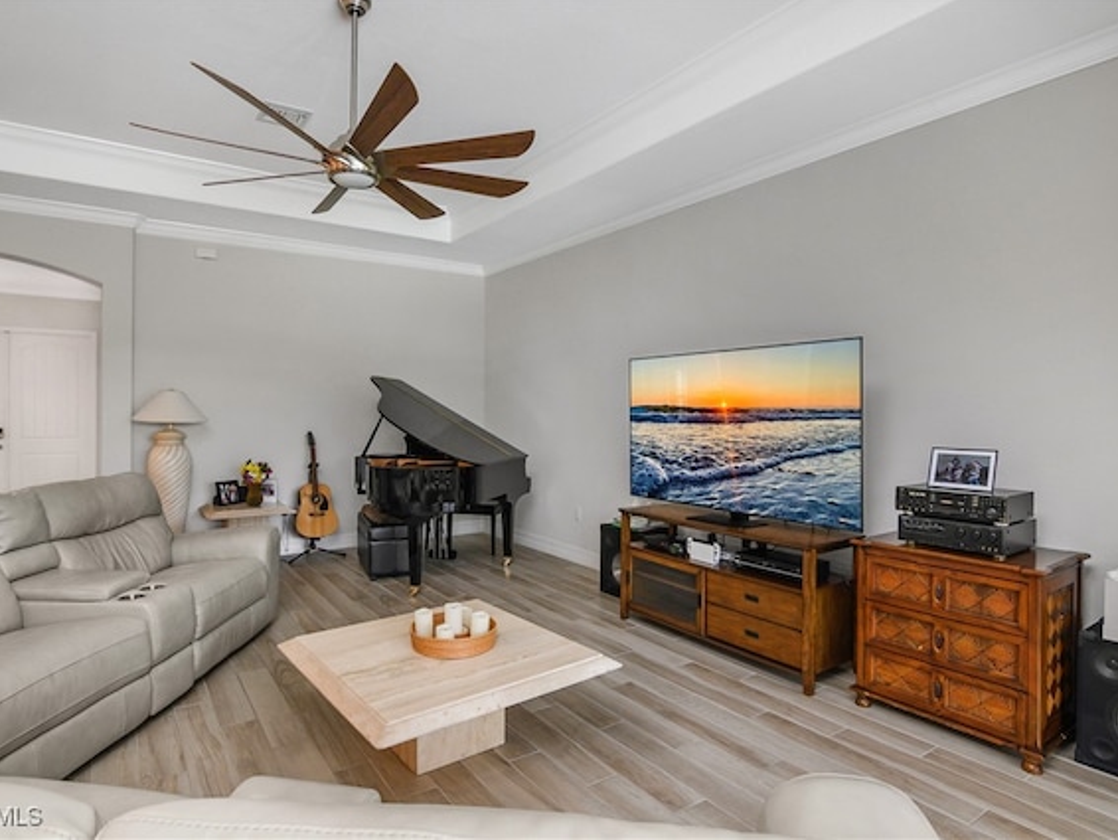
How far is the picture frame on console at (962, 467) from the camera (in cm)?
282.4
